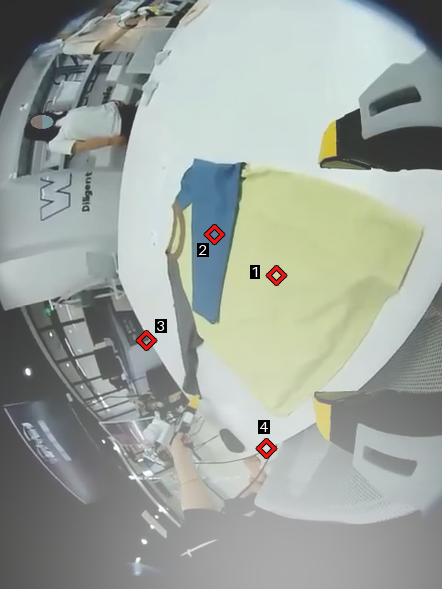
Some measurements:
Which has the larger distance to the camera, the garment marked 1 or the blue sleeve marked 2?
The blue sleeve.

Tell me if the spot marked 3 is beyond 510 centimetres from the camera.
No.

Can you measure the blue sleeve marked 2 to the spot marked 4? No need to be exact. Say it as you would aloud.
Fifty centimetres.

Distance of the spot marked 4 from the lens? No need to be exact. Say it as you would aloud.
Thirty-four centimetres.

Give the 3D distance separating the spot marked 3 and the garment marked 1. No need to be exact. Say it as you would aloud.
Two hundred twenty-one centimetres.

